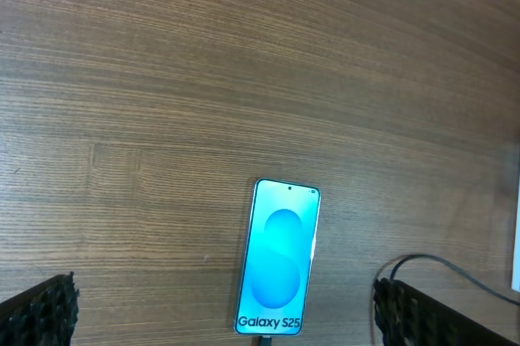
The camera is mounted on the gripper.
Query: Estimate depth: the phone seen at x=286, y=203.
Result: It's roughly 30.9 centimetres from the lens.
